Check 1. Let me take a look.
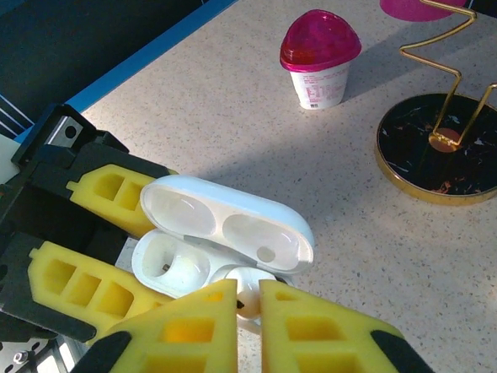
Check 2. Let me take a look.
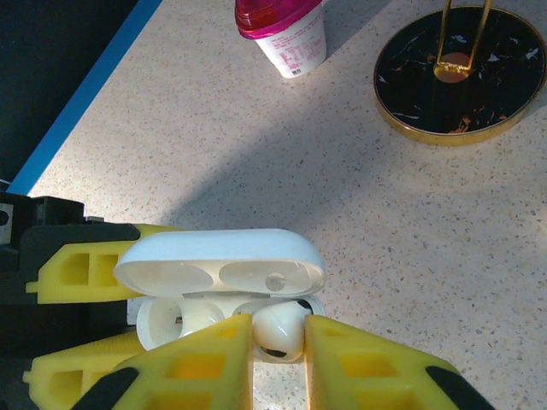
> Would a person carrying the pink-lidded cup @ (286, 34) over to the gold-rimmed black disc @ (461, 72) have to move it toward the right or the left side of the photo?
Right
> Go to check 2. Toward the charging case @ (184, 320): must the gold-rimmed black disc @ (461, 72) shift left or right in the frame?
Left
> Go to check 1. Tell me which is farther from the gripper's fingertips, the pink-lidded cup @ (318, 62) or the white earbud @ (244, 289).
The pink-lidded cup
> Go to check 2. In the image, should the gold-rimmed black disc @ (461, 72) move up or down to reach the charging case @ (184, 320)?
Down
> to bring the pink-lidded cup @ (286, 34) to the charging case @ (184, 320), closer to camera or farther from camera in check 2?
Closer
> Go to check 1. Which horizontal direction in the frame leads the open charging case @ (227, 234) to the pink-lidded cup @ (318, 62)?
Right
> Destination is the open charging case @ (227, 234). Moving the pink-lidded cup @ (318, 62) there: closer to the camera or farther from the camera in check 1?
Closer
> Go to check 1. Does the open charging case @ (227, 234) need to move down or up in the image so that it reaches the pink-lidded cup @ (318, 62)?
Up
